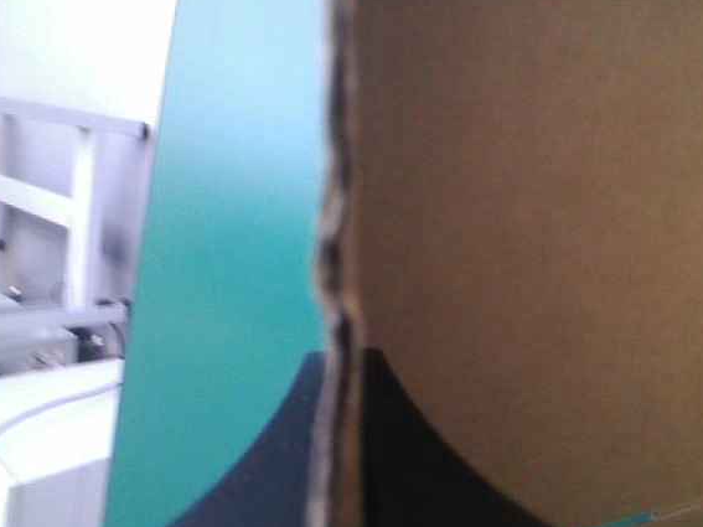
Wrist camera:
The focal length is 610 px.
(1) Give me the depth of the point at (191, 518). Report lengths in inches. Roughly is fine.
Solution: 3 inches
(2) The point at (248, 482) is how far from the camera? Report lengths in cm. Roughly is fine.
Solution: 7 centimetres
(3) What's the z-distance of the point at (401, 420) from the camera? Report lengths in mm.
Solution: 90 millimetres
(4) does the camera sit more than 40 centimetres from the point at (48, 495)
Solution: Yes
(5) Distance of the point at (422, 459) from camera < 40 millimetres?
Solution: No
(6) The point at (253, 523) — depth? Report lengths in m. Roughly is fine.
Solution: 0.07 metres
